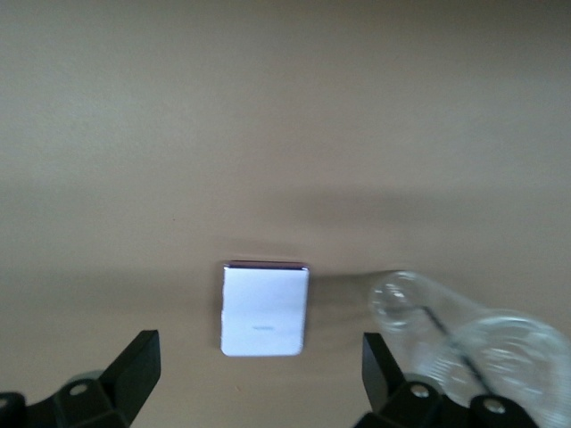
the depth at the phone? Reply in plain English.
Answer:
Maybe 31.5cm.
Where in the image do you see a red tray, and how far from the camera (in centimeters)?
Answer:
I can't answer that: there isn't a red tray in the photo.
